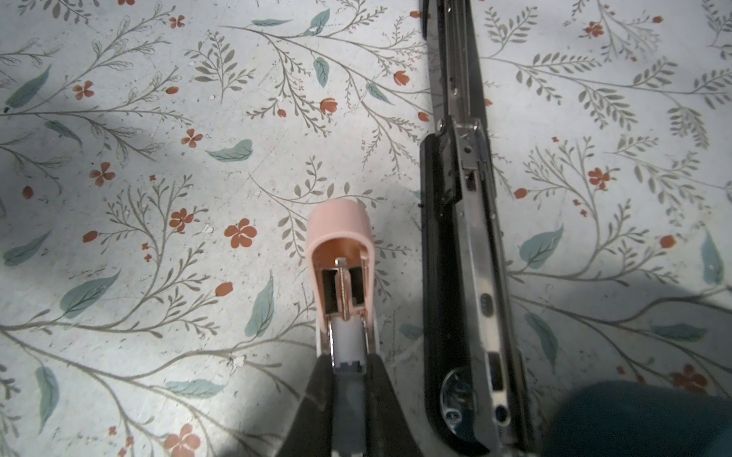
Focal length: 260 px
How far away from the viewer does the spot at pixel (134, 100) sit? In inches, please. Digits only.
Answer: 6.3
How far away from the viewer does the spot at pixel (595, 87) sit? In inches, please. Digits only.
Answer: 7.3
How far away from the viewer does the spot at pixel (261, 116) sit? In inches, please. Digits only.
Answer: 6.4
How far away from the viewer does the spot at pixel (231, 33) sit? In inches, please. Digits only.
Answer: 7.0
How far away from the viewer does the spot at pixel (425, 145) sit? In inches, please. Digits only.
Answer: 6.3
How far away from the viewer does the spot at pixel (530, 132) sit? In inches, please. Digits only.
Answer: 6.8
